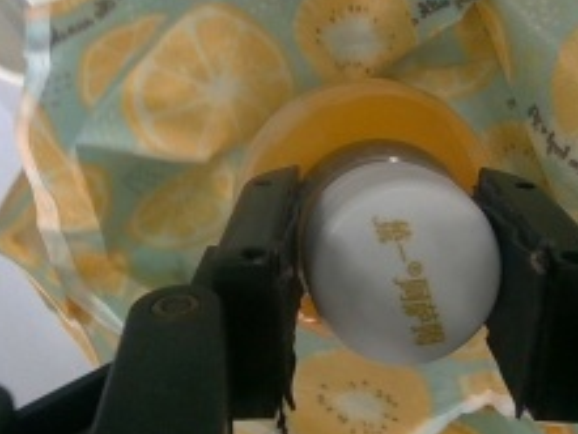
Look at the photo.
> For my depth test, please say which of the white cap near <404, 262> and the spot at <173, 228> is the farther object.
the spot at <173, 228>
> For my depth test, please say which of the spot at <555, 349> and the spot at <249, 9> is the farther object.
the spot at <249, 9>
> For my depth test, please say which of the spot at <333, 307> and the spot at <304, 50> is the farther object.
the spot at <304, 50>
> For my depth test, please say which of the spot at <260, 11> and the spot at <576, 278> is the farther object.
the spot at <260, 11>
